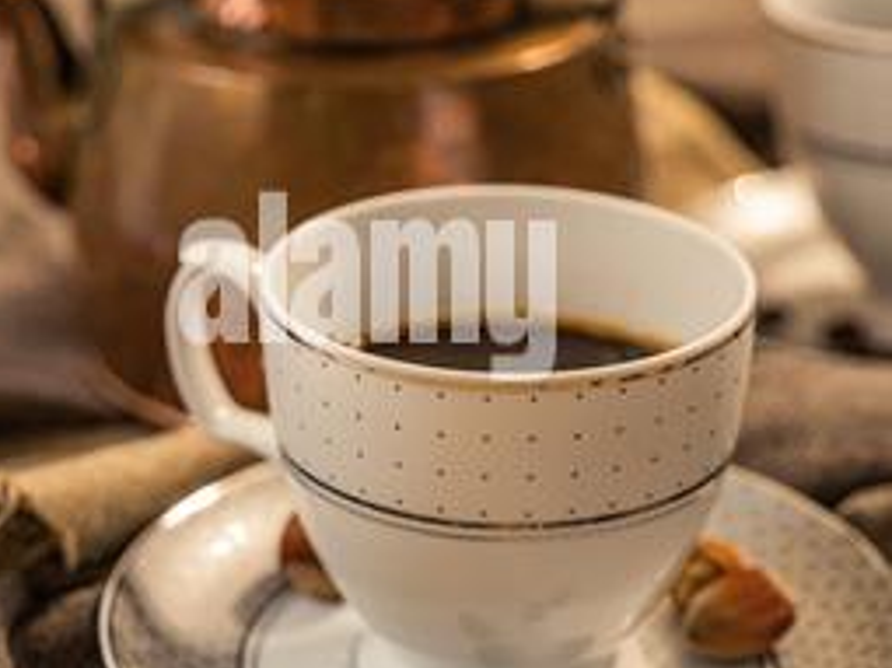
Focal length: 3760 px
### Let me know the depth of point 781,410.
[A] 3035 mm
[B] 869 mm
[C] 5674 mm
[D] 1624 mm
B

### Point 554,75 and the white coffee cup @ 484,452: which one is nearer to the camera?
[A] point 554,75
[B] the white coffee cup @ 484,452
B

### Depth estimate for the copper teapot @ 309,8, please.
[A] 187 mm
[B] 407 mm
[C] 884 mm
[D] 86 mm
C

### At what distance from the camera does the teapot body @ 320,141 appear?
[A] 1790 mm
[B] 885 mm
B

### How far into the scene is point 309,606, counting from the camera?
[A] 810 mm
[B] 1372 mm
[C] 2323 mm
A

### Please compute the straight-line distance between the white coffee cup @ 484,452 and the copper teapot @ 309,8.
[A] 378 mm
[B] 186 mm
B

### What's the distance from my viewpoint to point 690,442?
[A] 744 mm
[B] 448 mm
A

